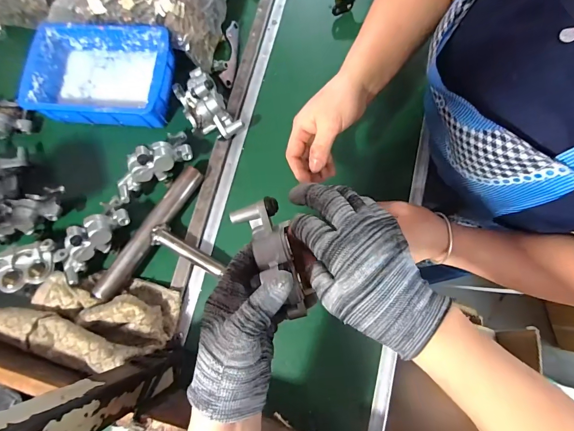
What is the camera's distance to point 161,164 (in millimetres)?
452

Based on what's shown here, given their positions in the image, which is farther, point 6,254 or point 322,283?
point 6,254

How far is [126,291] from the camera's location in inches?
17.96

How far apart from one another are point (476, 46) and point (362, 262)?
22.6 cm

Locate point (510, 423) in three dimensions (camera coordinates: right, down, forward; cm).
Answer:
(15.6, 14.5, 23.2)

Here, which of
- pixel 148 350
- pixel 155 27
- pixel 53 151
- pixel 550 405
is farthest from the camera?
pixel 53 151

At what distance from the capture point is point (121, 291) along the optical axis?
44.5 cm

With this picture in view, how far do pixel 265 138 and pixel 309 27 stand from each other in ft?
0.65

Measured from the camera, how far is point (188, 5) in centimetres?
47.9

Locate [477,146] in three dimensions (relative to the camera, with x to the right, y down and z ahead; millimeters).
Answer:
(184, -67, 321)

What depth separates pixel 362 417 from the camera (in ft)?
1.30

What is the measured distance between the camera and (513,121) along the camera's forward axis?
296 mm

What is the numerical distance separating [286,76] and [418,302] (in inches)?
15.81

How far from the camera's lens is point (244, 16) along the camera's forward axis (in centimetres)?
54.7

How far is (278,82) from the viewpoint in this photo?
516 millimetres

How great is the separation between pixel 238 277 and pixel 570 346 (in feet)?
3.72

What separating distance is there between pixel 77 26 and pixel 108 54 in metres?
0.05

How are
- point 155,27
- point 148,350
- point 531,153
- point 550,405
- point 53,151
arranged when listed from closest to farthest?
point 550,405
point 531,153
point 148,350
point 155,27
point 53,151

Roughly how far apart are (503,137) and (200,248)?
37.3cm

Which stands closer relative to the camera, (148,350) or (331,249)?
(331,249)

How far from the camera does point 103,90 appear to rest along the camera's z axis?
52.6cm

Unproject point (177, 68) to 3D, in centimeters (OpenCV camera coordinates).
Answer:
(-17.1, -22.8, 52.3)

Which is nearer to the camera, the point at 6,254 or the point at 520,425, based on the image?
the point at 520,425
